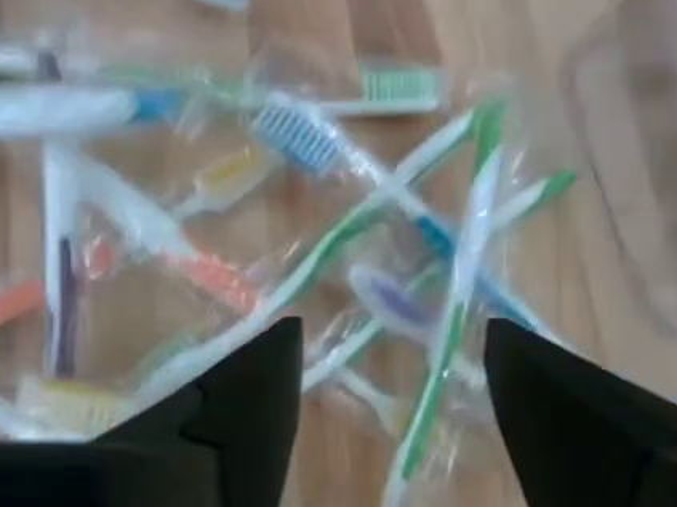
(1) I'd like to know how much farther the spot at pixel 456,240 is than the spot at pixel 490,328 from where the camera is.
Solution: 8.7 cm
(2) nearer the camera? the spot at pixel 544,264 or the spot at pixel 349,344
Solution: The spot at pixel 349,344
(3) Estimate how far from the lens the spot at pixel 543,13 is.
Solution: 23.2 cm
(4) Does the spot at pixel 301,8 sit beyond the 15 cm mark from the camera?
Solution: Yep
